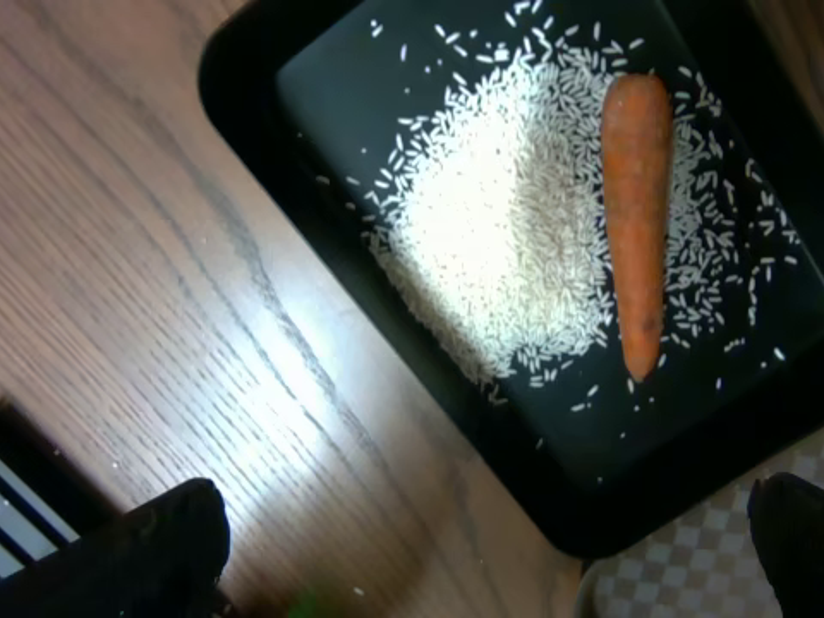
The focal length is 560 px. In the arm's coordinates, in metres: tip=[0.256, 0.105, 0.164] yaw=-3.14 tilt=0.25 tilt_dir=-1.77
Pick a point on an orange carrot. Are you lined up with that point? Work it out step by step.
Orange carrot: at (636, 105)
Where the gripper would land: (463, 306)
Offset right in the image ≈ 0.066 m
Offset up in the image ≈ 0.086 m
Image right, in the arm's axes = (cos(yaw), sin(yaw)) = (cos(-3.14), sin(-3.14)) = (-1.000, -0.002)
Image up, in the arm's axes = (-sin(yaw), cos(yaw)) = (0.002, -1.000)
Move = offset right × image right + offset up × image up = 0.066 × (-1.000, -0.002) + 0.086 × (0.002, -1.000) = (-0.066, -0.086) m
Goal = tip + move = (0.256, 0.105) + (-0.066, -0.086) = (0.190, 0.019) m
Distance to move = √((-0.066)² + (-0.086)²) = 0.108 m
Lined up (within 0.02 m)? 0.108 ≥ 0.02, so no
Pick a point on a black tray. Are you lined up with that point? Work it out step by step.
Black tray: at (605, 483)
Where the gripper would land: (463, 306)
Offset right in the image ≈ 0.073 m
Offset up in the image ≈ -0.092 m
Image right, in the arm's axes = (cos(yaw), sin(yaw)) = (cos(-3.14), sin(-3.14)) = (-1.000, -0.002)
Image up, in the arm's axes = (-sin(yaw), cos(yaw)) = (0.002, -1.000)
Move = offset right × image right + offset up × image up = 0.073 × (-1.000, -0.002) + (-0.092) × (0.002, -1.000) = (-0.073, 0.092) m
Goal = tip + move = (0.256, 0.105) + (-0.073, 0.092) = (0.183, 0.197) m
Distance to move = √((-0.073)² + 0.092²) = 0.117 m
Lined up (within 0.02 m)? 0.117 ≥ 0.02, so no
